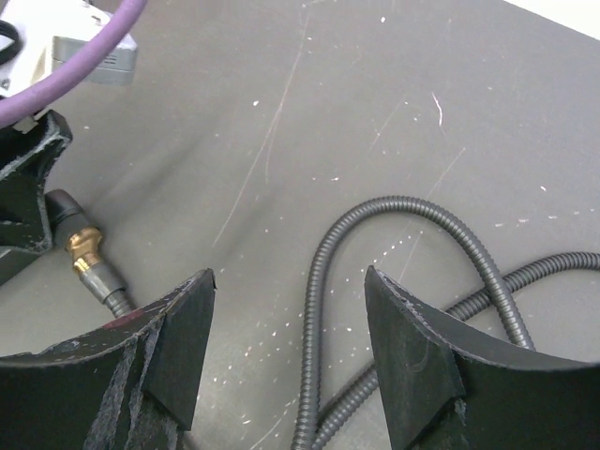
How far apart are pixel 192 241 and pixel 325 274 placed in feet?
0.364

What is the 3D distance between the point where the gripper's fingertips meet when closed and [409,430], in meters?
0.073

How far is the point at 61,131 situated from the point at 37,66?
3.6 centimetres

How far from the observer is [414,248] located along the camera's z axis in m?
0.301

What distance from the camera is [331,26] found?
410mm

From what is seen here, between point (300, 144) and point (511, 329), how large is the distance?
8.99 inches

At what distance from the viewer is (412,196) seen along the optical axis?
32.2 cm

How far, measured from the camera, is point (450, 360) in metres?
0.067

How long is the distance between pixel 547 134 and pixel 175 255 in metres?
0.365

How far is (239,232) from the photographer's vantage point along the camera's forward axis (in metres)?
0.303

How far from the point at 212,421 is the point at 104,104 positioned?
0.304 meters

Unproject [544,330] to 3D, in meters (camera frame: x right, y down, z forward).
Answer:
(0.187, 0.078, 0.277)

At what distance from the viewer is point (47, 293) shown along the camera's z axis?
10.93 inches

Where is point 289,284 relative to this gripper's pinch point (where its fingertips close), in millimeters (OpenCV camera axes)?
(-5, 24, 138)

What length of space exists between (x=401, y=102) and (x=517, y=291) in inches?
8.06

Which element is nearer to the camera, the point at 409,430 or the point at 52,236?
the point at 409,430

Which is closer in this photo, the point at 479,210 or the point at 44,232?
the point at 44,232

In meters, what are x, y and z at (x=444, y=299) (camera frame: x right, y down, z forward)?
(0.113, 0.056, 0.284)

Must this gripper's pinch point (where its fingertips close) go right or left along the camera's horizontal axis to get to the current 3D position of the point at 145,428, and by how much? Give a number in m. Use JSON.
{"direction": "left", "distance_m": 0.030}

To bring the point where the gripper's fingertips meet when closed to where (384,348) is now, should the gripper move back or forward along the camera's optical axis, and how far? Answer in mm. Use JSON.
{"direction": "back", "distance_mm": 35}

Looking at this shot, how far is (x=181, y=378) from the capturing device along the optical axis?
0.341 feet

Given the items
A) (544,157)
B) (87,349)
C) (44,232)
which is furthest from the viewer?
(544,157)

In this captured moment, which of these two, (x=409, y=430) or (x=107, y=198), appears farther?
(x=107, y=198)

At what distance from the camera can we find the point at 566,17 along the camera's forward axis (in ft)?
1.415

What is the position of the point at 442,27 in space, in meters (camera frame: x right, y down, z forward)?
(0.162, -0.229, 0.415)

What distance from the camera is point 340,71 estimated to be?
381 mm

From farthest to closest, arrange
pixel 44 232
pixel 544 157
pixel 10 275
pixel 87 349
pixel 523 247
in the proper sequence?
pixel 544 157
pixel 523 247
pixel 10 275
pixel 44 232
pixel 87 349
